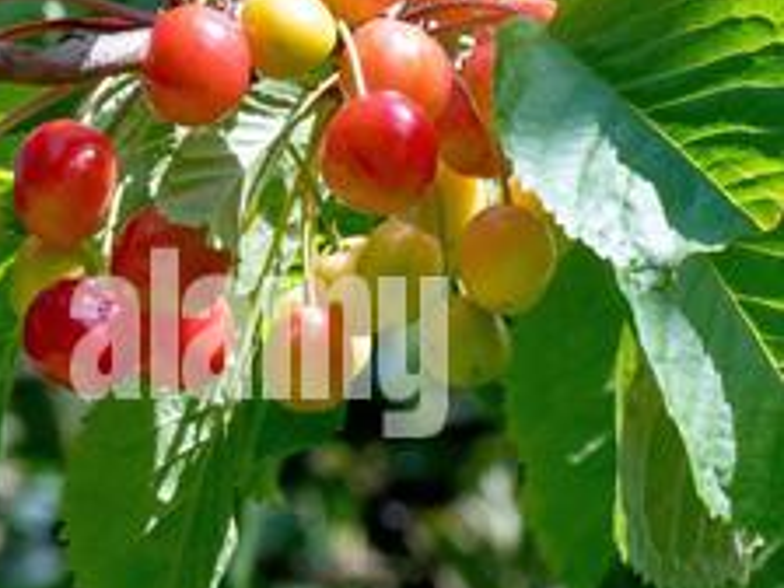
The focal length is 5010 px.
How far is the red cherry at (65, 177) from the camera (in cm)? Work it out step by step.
Endpoints: (65, 119), (65, 251)
Physical size ≈ 2.1 cm
Size in pixels = 251 - 119 = 132 px
Distance from the camera = focal length * physical size / size in pixels = 5010 * 2.1 / 132 = 79.7 cm
